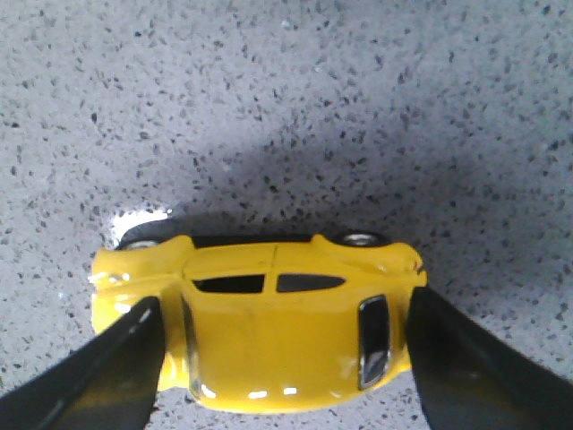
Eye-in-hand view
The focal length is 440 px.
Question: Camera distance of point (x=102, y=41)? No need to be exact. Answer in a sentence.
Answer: The camera sees point (x=102, y=41) at a depth of 14 cm.

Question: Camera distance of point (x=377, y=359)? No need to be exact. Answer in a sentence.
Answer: The camera sees point (x=377, y=359) at a depth of 11 cm.

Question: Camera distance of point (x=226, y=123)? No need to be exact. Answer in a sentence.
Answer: The camera sees point (x=226, y=123) at a depth of 14 cm.

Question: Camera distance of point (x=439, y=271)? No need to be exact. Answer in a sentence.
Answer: The camera sees point (x=439, y=271) at a depth of 15 cm.

